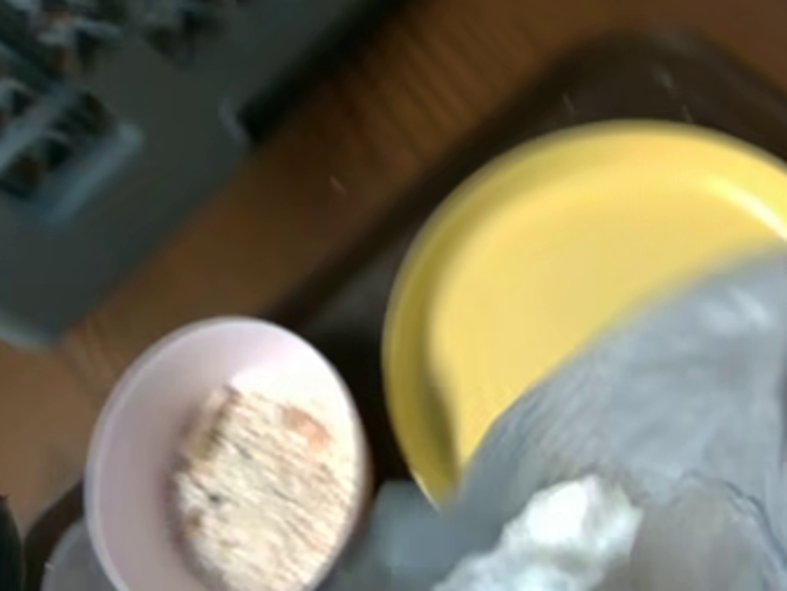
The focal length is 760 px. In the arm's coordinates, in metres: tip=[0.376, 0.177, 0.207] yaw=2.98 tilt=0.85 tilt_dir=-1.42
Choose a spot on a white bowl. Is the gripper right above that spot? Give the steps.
White bowl: at (216, 350)
Spot straight below the gripper: (569, 572)
Offset right in the picture ≈ -0.136 m
Offset up in the picture ≈ 0.087 m
Picture right, in the arm's axes = (cos(yaw), sin(yaw)) = (cos(2.98), sin(2.98)) = (-0.987, 0.161)
Picture up, in the arm's axes = (-sin(yaw), cos(yaw)) = (-0.161, -0.987)
Move = offset right × picture right + offset up × picture up = -0.136 × (-0.987, 0.161) + 0.087 × (-0.161, -0.987) = (0.120, -0.108) m
New position = tip + move = (0.376, 0.177) + (0.120, -0.108) = (0.496, 0.069) m
Distance to move = √(0.120² + (-0.108)²) = 0.161 m
Lined up (within 0.02 m)? 0.161 ≥ 0.02, so no
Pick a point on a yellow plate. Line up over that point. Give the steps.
Yellow plate: at (624, 205)
Spot straight below the gripper: (569, 572)
Offset right in the picture ≈ 0.036 m
Offset up in the picture ≈ 0.143 m
Picture right, in the arm's axes = (cos(yaw), sin(yaw)) = (cos(2.98), sin(2.98)) = (-0.987, 0.161)
Picture up, in the arm's axes = (-sin(yaw), cos(yaw)) = (-0.161, -0.987)
Move = offset right × picture right + offset up × picture up = 0.036 × (-0.987, 0.161) + 0.143 × (-0.161, -0.987) = (-0.059, -0.135) m
New position = tip + move = (0.376, 0.177) + (-0.059, -0.135) = (0.317, 0.042) m
Distance to move = √((-0.059)² + (-0.135)²) = 0.147 m
Already lined up (within 0.02 m)? 0.147 ≥ 0.02, so no
